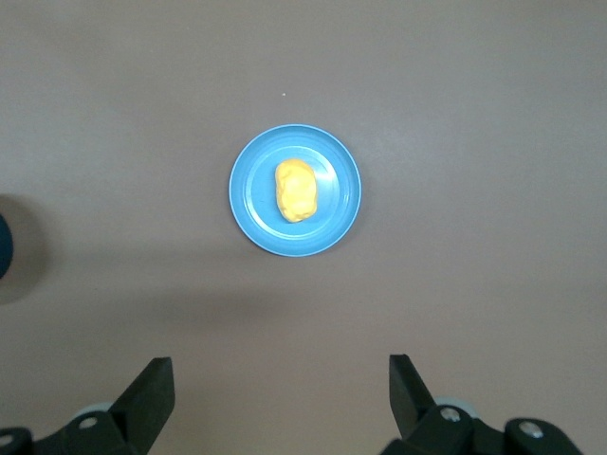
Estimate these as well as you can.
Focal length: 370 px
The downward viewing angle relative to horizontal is 85°.
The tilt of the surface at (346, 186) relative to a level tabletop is 14°.
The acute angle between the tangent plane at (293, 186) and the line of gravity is 85°.
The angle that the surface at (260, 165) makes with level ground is 9°.
